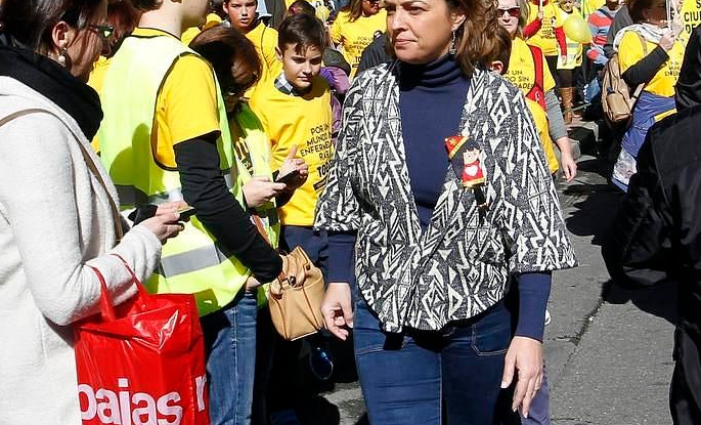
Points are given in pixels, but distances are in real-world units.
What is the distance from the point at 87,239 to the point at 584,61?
13.1 meters

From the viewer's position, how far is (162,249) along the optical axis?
3323mm

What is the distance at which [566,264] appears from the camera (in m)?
3.17

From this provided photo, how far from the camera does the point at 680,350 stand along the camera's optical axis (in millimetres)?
2515

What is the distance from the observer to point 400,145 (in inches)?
126

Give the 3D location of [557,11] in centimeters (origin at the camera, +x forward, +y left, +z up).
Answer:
(1577, -262, 255)

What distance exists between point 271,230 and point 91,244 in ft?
5.65

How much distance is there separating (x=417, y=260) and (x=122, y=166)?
951 millimetres

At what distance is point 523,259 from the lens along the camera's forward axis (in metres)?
3.14

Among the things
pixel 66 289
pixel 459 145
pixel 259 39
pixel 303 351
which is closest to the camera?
pixel 66 289

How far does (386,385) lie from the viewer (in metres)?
3.16

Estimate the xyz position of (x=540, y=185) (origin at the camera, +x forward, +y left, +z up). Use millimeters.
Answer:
(3203, -491, 69)

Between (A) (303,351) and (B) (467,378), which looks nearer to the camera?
(B) (467,378)

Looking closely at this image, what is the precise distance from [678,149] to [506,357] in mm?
981

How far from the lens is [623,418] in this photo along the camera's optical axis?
17.1 feet

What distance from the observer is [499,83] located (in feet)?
10.7

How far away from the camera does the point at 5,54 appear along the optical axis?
2821 millimetres

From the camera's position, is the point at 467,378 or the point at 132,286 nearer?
the point at 132,286

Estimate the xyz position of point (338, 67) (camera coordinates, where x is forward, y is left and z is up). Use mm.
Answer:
(6172, 56, 709)

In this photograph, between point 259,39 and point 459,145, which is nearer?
point 459,145

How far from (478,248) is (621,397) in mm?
2640

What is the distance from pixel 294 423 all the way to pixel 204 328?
1759mm

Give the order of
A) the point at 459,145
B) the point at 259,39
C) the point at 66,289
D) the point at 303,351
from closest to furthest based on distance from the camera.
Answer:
the point at 66,289 → the point at 459,145 → the point at 303,351 → the point at 259,39
